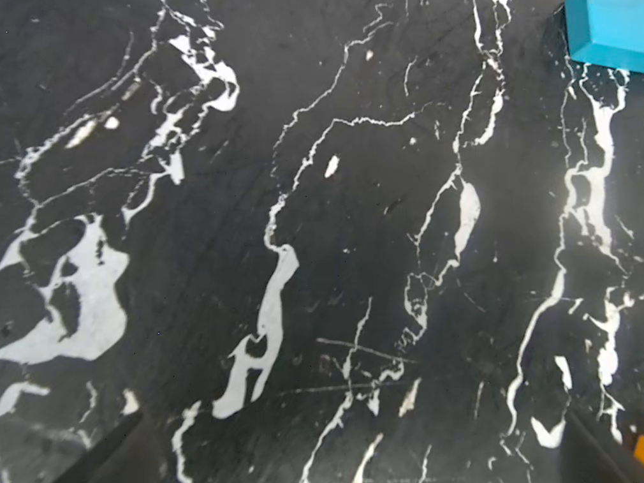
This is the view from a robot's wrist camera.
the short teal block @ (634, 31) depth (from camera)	0.187 meters
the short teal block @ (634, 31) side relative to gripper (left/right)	Right
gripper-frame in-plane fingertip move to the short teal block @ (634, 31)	0.119 meters right and 0.062 meters up
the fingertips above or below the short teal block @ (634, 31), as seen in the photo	Below
